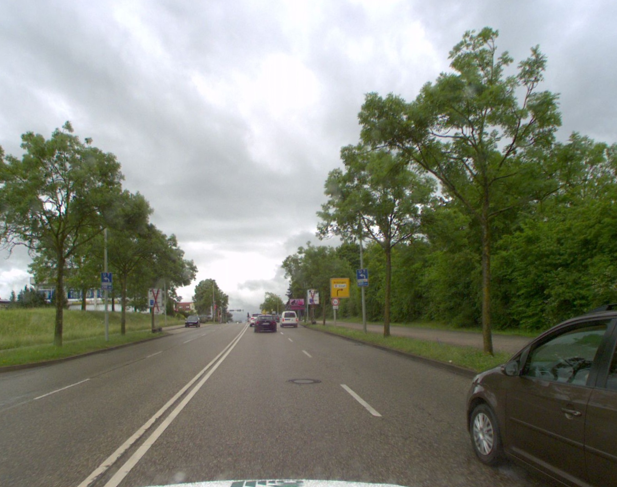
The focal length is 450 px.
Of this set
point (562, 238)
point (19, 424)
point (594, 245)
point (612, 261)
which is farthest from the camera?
point (562, 238)

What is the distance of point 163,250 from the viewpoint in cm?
2956

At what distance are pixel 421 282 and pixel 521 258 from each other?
1425 cm

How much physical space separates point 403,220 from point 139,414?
16323 millimetres

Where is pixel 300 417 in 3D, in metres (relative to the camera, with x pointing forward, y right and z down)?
(6.28, -0.13, 2.53)

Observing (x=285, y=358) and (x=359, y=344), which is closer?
(x=285, y=358)

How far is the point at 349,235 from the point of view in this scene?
68.6ft

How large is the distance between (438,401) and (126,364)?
10.6 m

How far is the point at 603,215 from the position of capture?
1956cm

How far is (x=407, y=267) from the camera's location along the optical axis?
134 feet

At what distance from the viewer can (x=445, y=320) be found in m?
34.1

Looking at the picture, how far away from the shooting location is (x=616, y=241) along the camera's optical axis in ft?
59.8

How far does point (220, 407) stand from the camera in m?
6.79

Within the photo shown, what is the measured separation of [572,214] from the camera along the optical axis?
2315cm

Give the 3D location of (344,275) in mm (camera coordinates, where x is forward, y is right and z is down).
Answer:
(39679, 2966, 2935)

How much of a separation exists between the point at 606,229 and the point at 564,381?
17560mm

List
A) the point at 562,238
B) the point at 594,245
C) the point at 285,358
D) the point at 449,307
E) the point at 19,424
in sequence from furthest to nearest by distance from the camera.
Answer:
the point at 449,307 > the point at 562,238 > the point at 594,245 > the point at 285,358 > the point at 19,424

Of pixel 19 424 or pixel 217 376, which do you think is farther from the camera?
pixel 217 376

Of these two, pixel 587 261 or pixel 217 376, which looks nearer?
pixel 217 376

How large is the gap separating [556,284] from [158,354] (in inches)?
690

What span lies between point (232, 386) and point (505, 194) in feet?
34.4

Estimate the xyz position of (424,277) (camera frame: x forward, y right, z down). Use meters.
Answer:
(37.56, 9.24, 2.88)

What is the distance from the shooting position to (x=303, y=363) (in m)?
12.8
